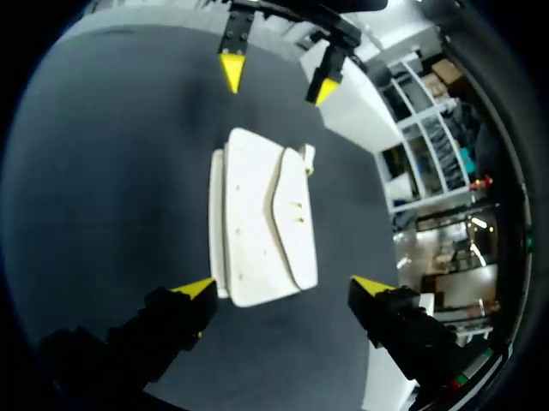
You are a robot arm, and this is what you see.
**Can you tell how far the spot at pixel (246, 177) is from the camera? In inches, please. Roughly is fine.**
8 inches

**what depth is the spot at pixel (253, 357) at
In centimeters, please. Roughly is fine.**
19 centimeters

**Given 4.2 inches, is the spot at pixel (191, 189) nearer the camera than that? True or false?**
false

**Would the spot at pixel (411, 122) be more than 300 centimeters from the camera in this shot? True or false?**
false

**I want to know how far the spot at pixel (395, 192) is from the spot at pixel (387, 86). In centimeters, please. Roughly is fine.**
187 centimeters

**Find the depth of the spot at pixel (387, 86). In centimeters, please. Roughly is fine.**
214 centimeters

